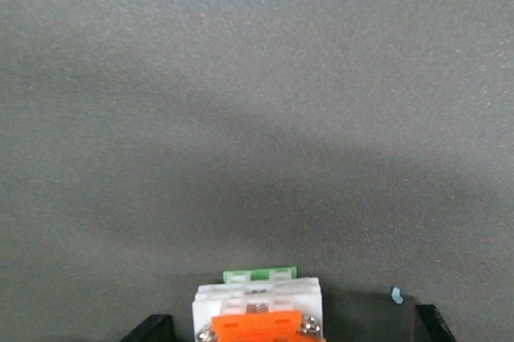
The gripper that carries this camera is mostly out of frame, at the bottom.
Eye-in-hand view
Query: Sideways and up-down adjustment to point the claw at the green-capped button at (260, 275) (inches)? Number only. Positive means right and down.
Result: [-0.4, -1.2]
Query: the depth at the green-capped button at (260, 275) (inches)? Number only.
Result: 5.6
